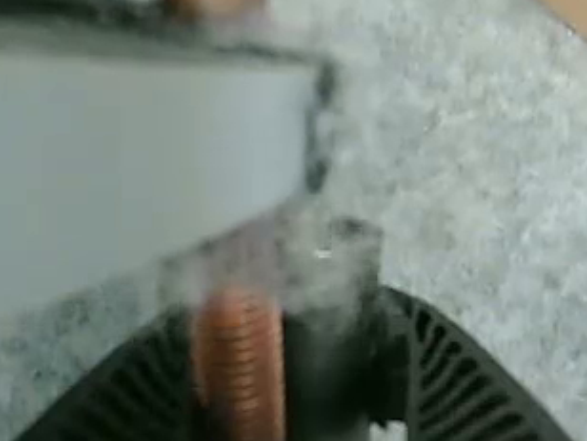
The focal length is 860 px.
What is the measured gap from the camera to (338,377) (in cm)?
11.1

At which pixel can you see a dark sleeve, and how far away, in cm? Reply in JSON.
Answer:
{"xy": [332, 411], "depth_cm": 11.2}

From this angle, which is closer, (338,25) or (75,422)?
(75,422)

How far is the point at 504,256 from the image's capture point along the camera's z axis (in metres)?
0.219

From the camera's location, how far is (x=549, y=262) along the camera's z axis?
0.723 ft

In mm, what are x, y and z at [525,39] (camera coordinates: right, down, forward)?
(72, -56, 259)

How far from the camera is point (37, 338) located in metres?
0.197

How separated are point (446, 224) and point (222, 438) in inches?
5.14

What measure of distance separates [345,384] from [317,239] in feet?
0.068

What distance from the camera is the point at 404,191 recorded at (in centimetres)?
22.5

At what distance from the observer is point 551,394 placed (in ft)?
0.665

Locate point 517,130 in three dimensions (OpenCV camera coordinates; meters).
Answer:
(0.064, -0.025, 0.240)

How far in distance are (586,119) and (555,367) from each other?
0.079 meters

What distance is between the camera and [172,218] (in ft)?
0.210

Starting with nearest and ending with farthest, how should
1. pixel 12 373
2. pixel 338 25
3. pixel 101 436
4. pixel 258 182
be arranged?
pixel 258 182 → pixel 101 436 → pixel 12 373 → pixel 338 25

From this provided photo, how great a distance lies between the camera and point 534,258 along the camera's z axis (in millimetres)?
221

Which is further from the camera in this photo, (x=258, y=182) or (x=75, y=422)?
(x=75, y=422)

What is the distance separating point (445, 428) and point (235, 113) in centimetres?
4.8
